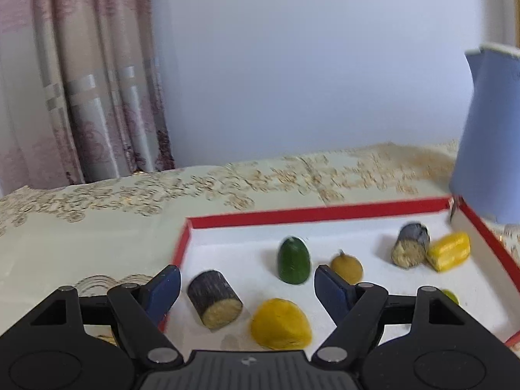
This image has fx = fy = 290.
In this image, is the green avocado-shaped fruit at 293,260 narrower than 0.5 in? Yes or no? No
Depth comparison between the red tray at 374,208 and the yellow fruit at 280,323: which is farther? The red tray
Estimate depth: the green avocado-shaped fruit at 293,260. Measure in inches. 9.2 in
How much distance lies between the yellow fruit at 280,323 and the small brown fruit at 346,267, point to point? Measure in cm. 8.0 cm
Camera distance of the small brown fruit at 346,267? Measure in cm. 22.8 cm
